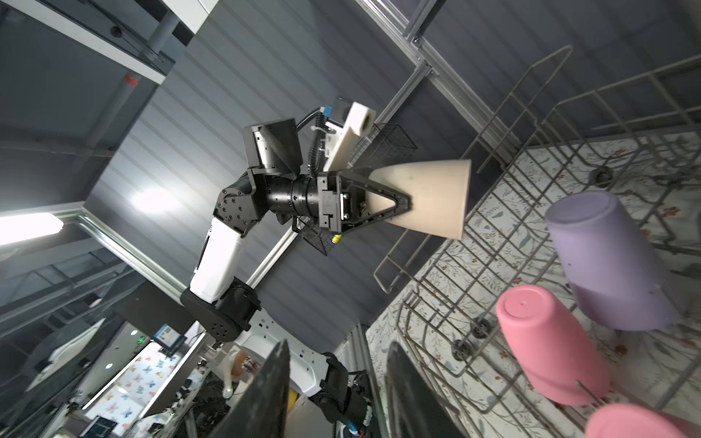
Query: Identify whether the pink cup at [553, 349] is left or right of the gripper in the image.
[A] left [B] right
Result: B
Query: Identify whether the lilac plastic tumbler at [619, 277] is left or right of the gripper in the image.
[A] left [B] right
Result: B
Query: Determine the axial distance between the fingertips and the lilac plastic tumbler at [619, 277].
[A] 4.3 cm [B] 13.0 cm [C] 7.5 cm
Result: B
Query: Approach-axis distance from fingertips to the pink cup at [553, 349], please.
[A] 19.2 cm [B] 65.7 cm [C] 35.5 cm [D] 10.4 cm
Result: D
